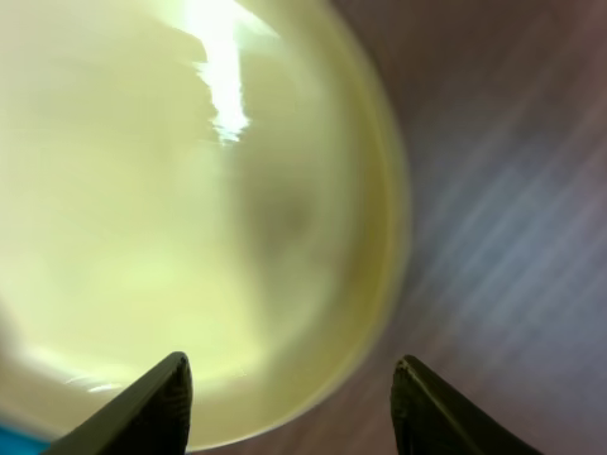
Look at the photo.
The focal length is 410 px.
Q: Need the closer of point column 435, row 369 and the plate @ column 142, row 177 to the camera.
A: The plate @ column 142, row 177.
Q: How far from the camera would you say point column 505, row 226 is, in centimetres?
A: ~13.3cm.
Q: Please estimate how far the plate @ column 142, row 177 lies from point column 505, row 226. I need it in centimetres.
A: ~11.8cm.
